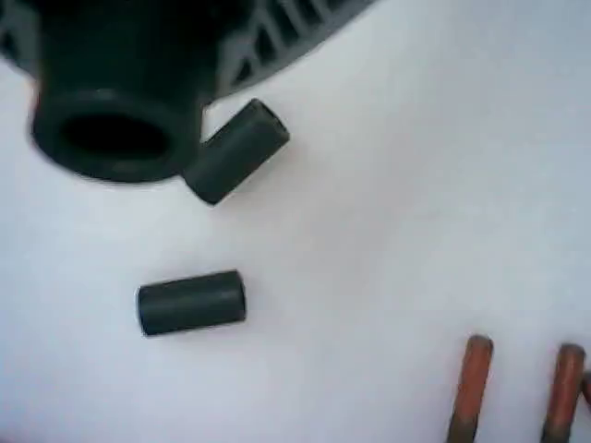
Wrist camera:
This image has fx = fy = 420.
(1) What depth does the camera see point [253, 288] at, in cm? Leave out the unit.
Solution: 31.2
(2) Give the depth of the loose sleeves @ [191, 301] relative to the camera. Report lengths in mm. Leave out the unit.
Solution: 275
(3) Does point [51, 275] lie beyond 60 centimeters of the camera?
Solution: No.
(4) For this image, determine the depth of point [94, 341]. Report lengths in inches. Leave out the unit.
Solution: 11.3
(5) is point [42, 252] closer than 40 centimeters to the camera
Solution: Yes.
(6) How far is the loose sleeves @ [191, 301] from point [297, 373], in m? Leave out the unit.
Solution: 0.090
